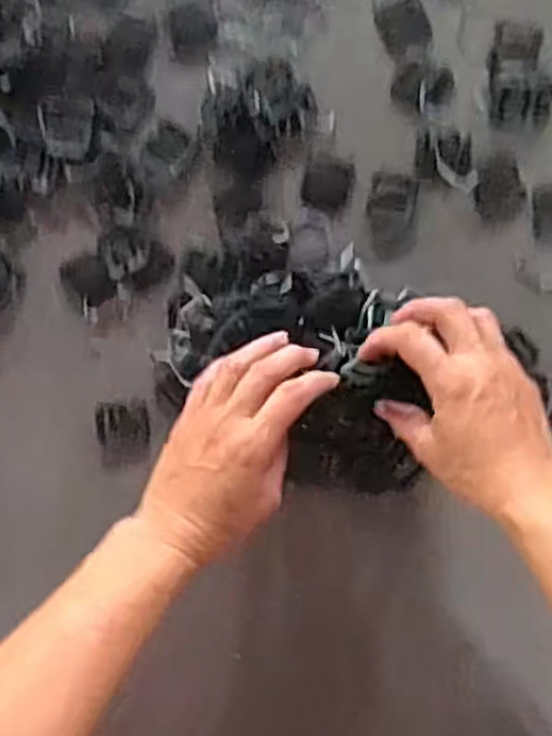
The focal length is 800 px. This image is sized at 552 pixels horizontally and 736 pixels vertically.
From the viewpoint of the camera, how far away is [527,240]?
52.9 centimetres

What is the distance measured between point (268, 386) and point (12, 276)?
200 mm

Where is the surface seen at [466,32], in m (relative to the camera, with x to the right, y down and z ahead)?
(0.122, -0.217, 0.520)

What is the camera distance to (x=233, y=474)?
0.432 m

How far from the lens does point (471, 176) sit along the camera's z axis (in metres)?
0.526

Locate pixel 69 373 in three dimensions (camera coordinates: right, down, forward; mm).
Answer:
(-140, 4, 531)

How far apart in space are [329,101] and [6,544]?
1.201ft

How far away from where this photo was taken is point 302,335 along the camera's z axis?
50.7 cm

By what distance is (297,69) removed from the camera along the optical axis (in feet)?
1.705

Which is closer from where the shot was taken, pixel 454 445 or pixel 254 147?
pixel 454 445

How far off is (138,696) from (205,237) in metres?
0.302

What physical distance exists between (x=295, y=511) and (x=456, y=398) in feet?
0.506

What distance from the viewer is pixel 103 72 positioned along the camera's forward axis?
520mm

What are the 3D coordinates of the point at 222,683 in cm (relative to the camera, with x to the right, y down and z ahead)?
(-3.6, 21.0, 52.9)

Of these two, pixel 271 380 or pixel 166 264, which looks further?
pixel 166 264

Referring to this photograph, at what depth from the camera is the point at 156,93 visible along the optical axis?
1.714 ft

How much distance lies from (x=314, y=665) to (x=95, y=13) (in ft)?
1.508

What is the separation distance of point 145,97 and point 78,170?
66 millimetres

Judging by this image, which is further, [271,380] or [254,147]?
[254,147]

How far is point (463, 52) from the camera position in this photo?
1.705ft

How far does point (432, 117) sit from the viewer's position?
0.521m
